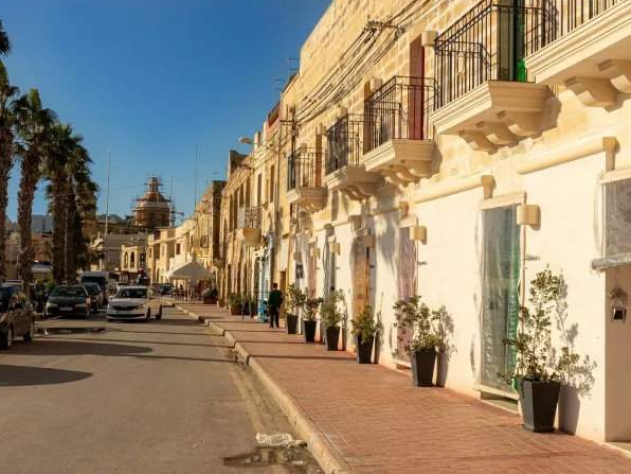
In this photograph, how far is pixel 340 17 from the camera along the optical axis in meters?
20.2

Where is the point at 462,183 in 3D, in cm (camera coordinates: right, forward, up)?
(228, 1158, 83)

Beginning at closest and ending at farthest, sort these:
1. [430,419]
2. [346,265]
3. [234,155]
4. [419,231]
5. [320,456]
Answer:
[320,456], [430,419], [419,231], [346,265], [234,155]

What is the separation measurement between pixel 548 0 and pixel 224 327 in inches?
812

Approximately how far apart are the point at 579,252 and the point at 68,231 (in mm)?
39212

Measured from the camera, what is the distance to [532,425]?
859 cm

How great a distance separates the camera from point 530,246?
9439 mm

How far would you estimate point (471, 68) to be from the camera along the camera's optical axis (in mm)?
11466

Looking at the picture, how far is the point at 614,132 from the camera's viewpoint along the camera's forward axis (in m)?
7.89

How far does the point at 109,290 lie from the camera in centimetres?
6043

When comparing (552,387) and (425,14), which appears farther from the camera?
(425,14)

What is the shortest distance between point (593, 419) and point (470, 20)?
5733 millimetres

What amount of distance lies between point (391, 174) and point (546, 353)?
634cm

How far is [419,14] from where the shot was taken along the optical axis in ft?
46.0

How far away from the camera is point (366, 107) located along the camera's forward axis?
16.5 metres

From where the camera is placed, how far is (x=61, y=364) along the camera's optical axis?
599 inches

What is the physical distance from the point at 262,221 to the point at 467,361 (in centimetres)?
2355

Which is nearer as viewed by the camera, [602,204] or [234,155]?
[602,204]

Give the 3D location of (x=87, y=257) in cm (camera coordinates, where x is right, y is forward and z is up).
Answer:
(-2360, 7477, -209)

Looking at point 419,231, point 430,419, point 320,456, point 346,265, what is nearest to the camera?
point 320,456

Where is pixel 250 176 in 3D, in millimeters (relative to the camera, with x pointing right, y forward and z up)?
(-3506, 39280, 3242)

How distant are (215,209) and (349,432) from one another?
46746 mm

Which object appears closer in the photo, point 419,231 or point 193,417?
point 193,417
